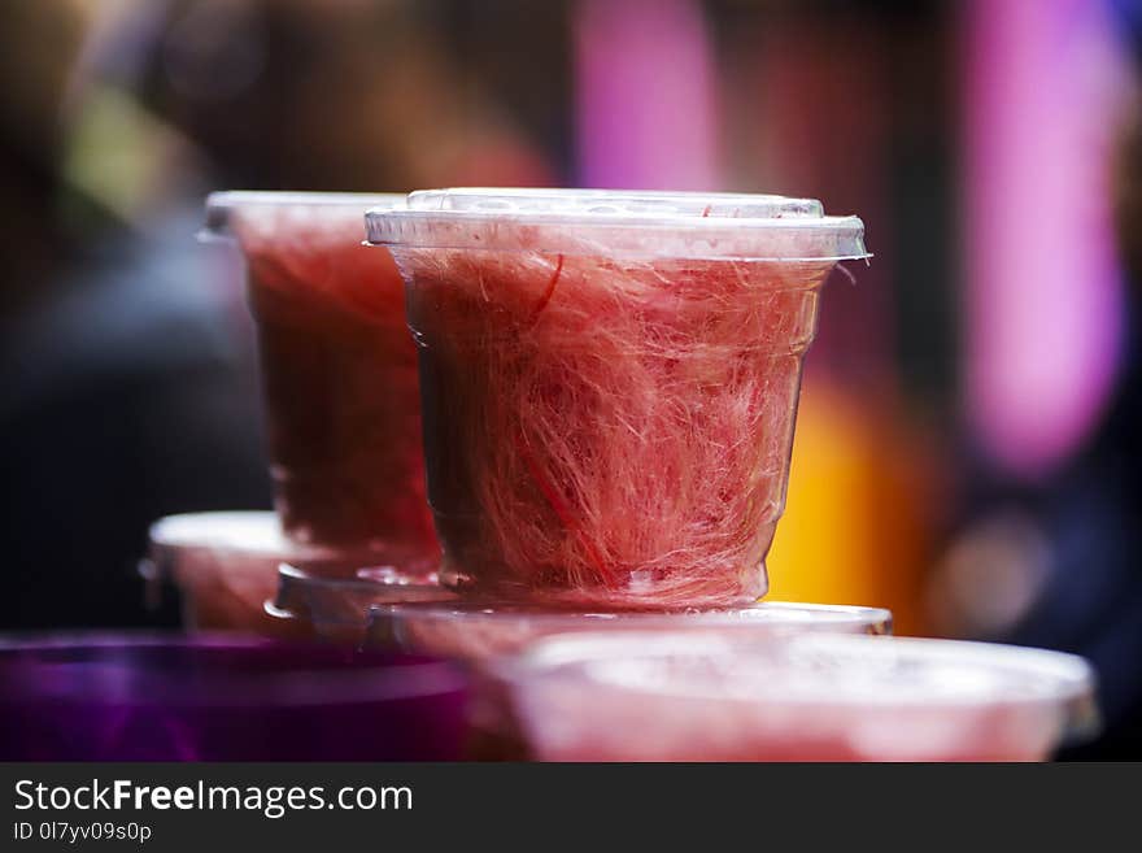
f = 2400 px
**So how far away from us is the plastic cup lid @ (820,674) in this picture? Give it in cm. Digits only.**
40.8

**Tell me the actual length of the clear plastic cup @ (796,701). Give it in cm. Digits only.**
9.5

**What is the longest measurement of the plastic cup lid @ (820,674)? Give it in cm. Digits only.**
9.8

